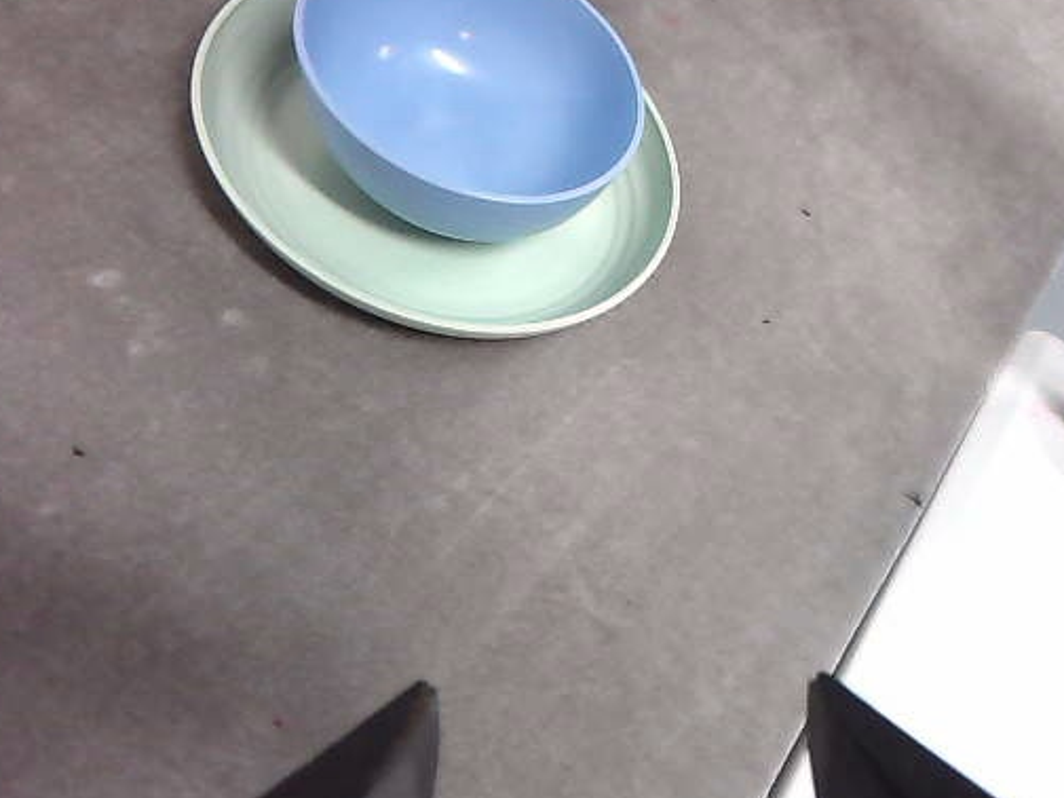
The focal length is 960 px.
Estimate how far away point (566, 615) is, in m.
0.347
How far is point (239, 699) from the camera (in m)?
0.296
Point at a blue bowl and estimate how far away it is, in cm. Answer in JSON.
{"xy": [476, 96], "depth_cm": 43.2}
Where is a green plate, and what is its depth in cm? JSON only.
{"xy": [541, 283], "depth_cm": 40.5}
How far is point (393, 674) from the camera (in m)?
0.316
